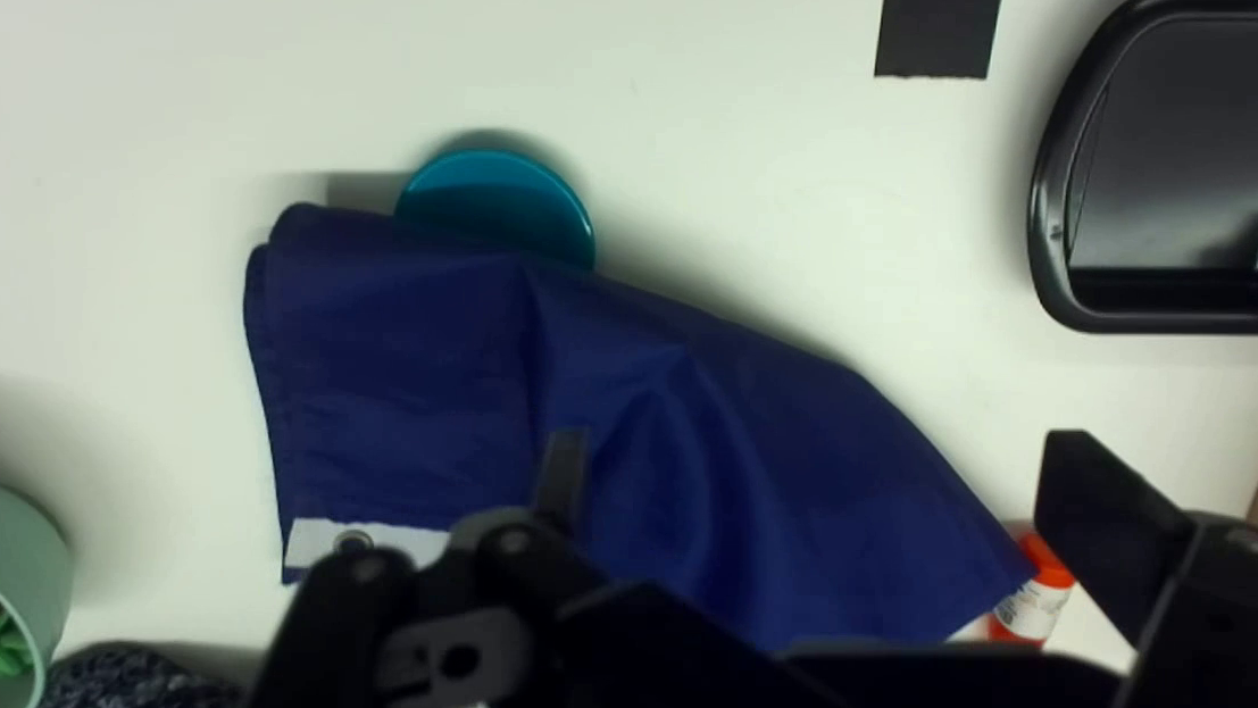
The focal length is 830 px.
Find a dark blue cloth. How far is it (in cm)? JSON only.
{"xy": [702, 441], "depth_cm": 39.0}
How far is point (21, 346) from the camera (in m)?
0.468
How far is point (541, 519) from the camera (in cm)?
12.4
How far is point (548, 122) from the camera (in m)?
0.395
